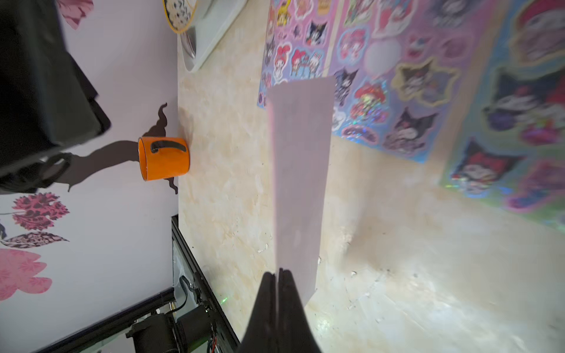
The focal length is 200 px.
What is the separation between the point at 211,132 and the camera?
0.350m

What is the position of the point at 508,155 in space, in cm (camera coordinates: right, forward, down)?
(11.4, 9.6, -0.6)

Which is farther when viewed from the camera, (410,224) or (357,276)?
(357,276)

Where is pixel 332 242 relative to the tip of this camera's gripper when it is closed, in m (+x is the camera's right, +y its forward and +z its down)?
(0.052, 0.087, 0.012)

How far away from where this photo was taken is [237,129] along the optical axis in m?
0.284

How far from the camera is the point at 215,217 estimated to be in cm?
37.7

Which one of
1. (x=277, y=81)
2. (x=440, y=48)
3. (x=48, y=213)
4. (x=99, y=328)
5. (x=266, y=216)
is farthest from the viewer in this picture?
(x=99, y=328)

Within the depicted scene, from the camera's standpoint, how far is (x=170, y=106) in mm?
522

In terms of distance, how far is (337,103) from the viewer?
161mm

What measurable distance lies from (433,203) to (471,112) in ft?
0.168

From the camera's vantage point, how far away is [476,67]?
0.333 feet

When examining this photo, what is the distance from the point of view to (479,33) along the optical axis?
99 millimetres

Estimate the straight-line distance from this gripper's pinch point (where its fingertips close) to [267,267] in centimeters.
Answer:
18.5

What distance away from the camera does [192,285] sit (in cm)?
49.4

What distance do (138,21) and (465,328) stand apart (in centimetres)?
64.2

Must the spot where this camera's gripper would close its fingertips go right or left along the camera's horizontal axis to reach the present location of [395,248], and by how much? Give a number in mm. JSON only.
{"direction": "right", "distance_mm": 85}

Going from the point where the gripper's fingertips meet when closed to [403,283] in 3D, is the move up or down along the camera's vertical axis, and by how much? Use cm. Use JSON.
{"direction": "down", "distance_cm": 2.5}

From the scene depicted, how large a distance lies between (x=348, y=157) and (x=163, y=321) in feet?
1.425

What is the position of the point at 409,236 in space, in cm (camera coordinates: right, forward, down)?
(9.1, 13.4, 4.2)

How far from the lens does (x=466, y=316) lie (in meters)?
0.116

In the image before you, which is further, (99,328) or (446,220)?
(99,328)

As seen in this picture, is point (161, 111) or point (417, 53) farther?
point (161, 111)

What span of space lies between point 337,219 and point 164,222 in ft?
2.044

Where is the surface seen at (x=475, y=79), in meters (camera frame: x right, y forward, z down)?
(0.104, 0.102, -0.044)

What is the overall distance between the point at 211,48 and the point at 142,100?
288mm

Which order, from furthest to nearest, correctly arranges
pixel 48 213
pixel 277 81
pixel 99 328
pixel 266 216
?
pixel 99 328, pixel 48 213, pixel 266 216, pixel 277 81
